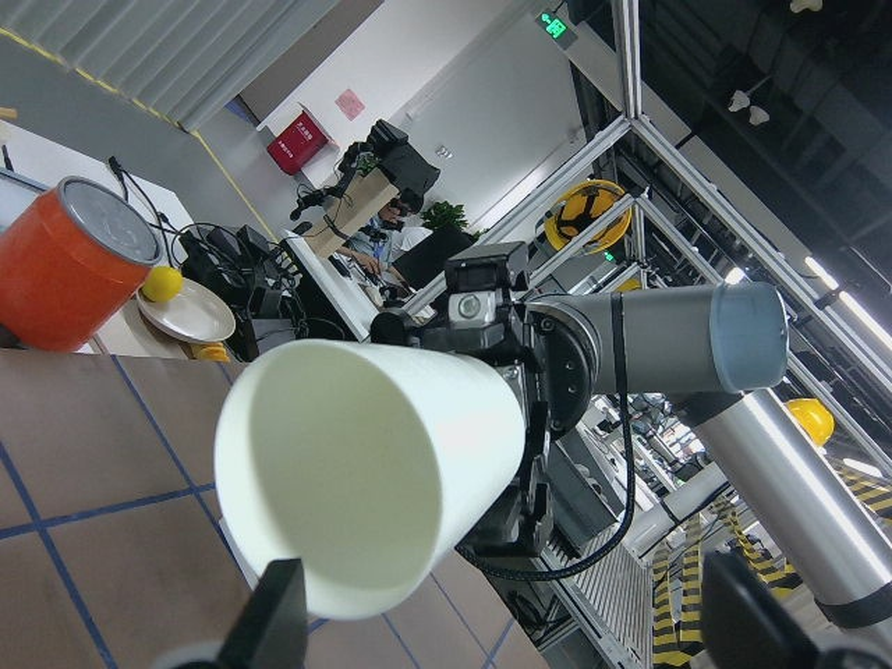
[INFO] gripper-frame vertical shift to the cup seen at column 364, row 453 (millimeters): up by 22
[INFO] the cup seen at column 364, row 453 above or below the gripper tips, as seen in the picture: above
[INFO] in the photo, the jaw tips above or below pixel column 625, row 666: above
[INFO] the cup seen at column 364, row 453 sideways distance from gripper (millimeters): left by 37
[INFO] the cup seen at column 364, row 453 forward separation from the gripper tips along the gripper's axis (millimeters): 26
